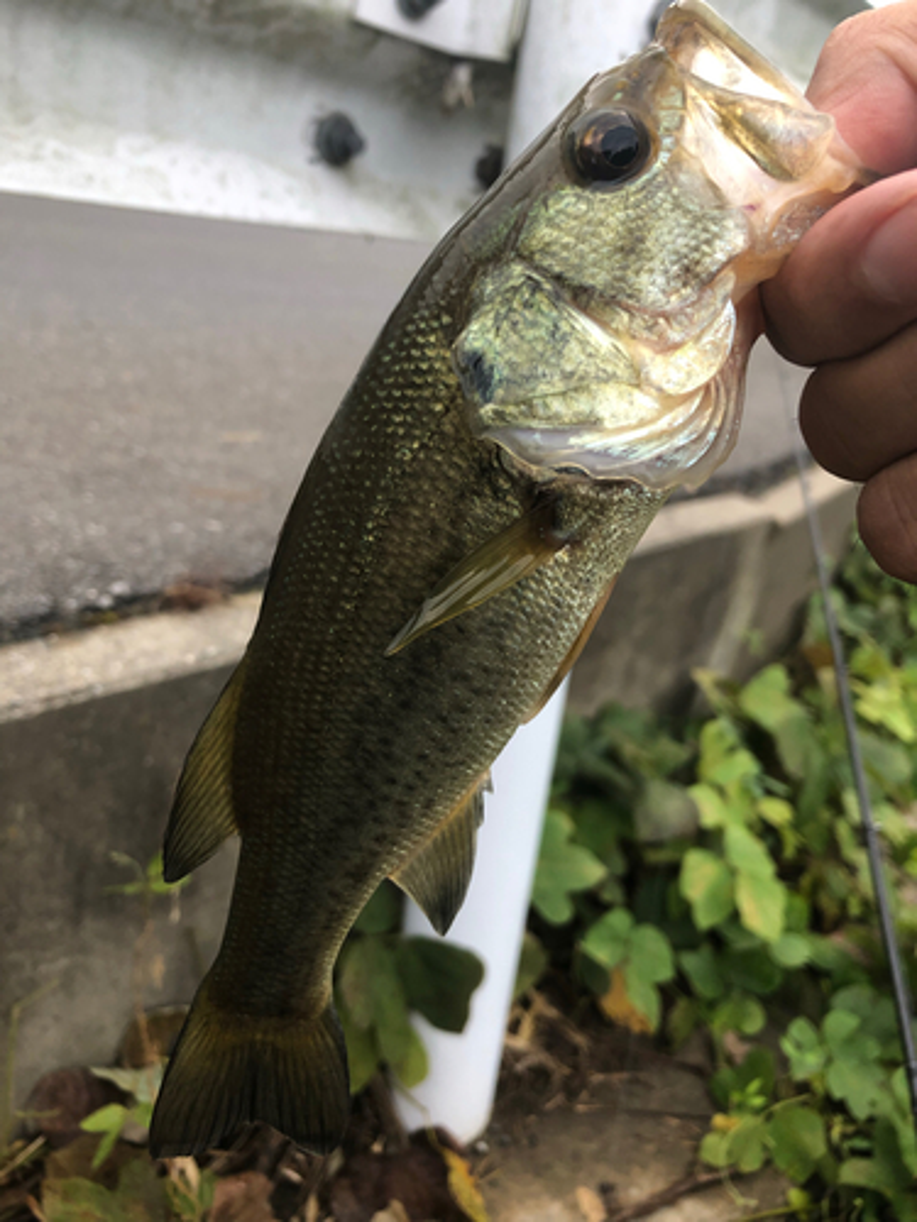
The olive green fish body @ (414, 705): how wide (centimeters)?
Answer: 4.6 cm
